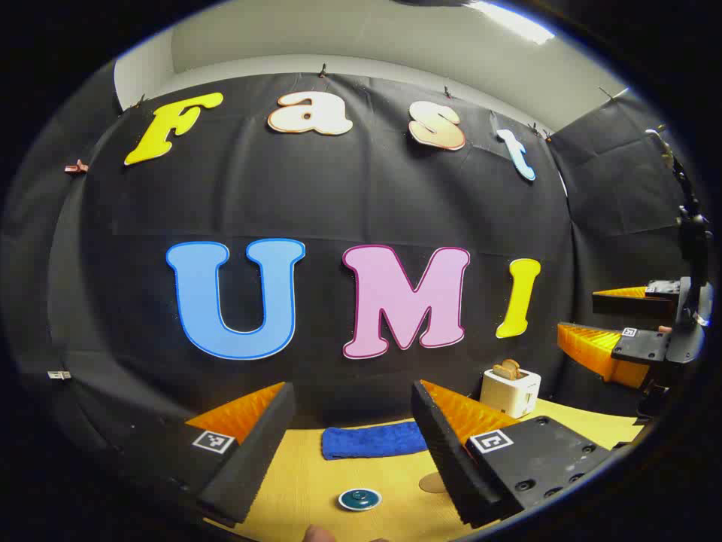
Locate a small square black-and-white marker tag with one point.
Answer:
(213, 441)

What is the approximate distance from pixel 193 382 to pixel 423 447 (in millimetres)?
631

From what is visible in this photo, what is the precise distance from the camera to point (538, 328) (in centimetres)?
68.3

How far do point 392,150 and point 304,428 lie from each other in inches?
37.17

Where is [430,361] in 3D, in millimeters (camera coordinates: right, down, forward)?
(193, 282, 610)

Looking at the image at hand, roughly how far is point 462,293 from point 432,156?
0.454 meters

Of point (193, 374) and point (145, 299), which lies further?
point (193, 374)

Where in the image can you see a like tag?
[491,440]

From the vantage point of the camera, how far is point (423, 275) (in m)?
0.589

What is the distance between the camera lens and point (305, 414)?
550 mm

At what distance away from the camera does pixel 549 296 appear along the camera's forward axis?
684 millimetres

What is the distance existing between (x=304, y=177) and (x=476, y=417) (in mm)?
592

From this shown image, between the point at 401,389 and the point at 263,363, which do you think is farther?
the point at 401,389

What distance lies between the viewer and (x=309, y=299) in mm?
522

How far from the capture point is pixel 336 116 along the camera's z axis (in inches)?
22.08

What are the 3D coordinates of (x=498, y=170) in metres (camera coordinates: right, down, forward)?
(0.469, -0.389, 0.666)

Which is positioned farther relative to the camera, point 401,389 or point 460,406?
point 401,389

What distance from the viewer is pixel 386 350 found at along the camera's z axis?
572 millimetres

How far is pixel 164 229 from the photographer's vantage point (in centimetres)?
42.6
